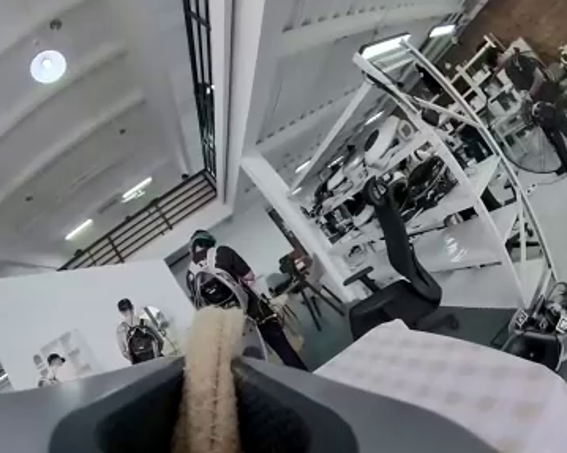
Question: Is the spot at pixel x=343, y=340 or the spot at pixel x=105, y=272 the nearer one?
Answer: The spot at pixel x=343, y=340.

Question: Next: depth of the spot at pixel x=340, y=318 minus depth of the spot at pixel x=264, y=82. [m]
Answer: 0.78m.

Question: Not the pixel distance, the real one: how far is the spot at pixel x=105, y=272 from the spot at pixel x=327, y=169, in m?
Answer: 3.66m.

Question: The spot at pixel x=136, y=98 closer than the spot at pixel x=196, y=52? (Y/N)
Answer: N.

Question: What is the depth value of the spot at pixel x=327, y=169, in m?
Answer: 3.08m.

